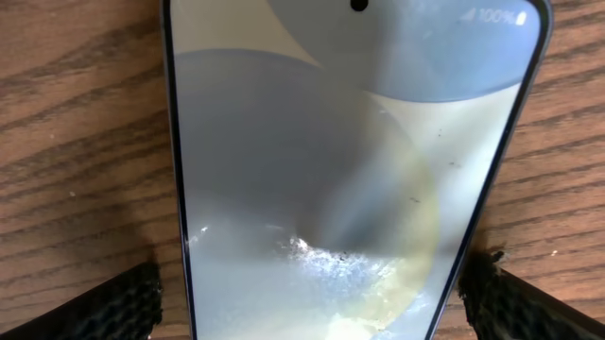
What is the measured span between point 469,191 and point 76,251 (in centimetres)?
11.4

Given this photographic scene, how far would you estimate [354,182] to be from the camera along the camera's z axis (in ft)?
0.248

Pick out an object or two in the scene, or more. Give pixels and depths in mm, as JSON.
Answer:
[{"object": "phone", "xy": [321, 161], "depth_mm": 73}]

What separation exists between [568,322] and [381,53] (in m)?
0.066

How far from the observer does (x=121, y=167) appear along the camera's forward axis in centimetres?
8.1

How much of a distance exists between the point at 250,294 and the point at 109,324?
37mm

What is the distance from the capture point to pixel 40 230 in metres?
0.090

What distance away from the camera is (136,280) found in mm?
80

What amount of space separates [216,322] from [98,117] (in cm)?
7.0

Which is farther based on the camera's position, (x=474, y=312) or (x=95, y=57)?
(x=474, y=312)

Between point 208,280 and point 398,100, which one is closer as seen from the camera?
point 398,100

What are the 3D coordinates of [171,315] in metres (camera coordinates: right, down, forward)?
(-0.045, 0.050, 0.104)

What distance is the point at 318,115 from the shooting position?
0.068 meters

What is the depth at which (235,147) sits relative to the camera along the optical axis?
7.2cm

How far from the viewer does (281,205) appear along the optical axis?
0.078m

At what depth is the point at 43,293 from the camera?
0.100 m

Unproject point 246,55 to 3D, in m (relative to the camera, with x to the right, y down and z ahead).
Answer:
(-0.012, -0.024, 0.062)
